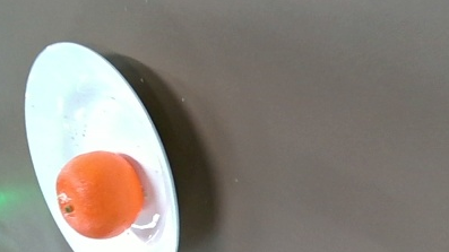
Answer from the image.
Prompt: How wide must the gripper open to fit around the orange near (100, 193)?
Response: About 6.5 centimeters.

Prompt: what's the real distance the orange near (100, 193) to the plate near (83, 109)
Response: About 9.4 centimeters.

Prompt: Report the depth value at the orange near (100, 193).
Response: About 33.5 centimeters.

